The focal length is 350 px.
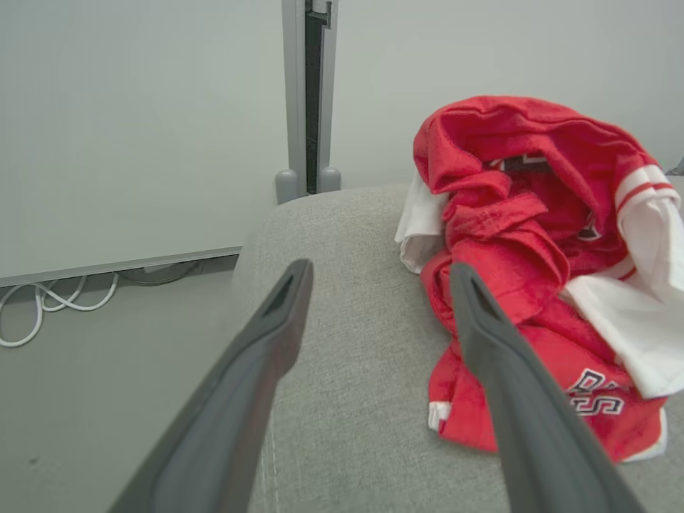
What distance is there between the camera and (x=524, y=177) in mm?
193

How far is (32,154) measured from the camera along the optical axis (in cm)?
51.9

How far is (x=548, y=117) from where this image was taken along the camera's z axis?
173 mm

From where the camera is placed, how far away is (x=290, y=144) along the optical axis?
606mm

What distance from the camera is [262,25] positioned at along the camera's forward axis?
0.48m

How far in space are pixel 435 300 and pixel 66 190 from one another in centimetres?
60.9

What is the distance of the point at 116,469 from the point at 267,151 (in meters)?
0.51

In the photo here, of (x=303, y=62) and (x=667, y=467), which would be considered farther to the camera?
(x=303, y=62)

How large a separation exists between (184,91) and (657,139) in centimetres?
108.5

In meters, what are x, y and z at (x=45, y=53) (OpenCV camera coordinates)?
(-0.366, -0.251, 0.447)

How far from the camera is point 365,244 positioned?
0.992 feet

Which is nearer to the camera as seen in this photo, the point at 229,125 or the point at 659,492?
the point at 659,492

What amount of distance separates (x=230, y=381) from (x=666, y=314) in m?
0.20

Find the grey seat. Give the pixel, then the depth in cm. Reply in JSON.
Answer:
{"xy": [359, 399], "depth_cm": 20.1}

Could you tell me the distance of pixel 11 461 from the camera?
49.1 cm

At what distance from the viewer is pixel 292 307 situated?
0.09 meters

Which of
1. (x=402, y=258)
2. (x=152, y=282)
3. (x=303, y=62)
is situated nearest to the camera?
(x=402, y=258)

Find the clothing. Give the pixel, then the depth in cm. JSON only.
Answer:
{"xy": [521, 236], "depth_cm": 17.1}

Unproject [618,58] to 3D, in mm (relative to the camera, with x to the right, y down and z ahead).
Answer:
(552, -400, 613)
